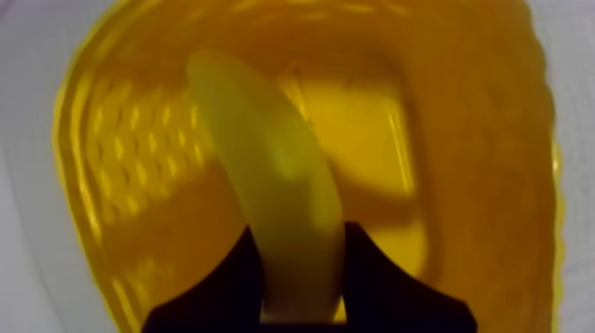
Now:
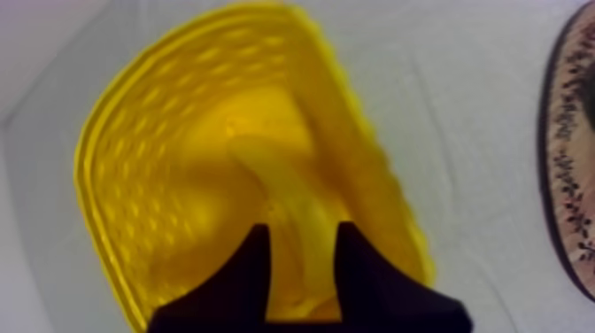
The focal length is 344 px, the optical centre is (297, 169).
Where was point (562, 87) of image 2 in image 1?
out of view
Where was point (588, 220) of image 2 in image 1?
out of view
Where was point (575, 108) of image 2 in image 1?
out of view
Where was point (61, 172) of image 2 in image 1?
[50, 79]
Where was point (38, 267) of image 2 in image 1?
[13, 186]
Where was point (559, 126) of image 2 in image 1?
out of view
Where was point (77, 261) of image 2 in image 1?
[57, 193]
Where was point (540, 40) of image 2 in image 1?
out of view
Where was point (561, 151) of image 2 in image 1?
out of view
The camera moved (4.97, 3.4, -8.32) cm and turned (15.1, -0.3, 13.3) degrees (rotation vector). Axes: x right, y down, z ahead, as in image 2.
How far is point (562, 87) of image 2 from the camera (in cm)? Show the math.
In image 1: out of view, so can't triangulate
Depth ≈ 22.2 cm
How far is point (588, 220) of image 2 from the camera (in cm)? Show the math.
In image 1: out of view, so can't triangulate
Depth ≈ 21.5 cm
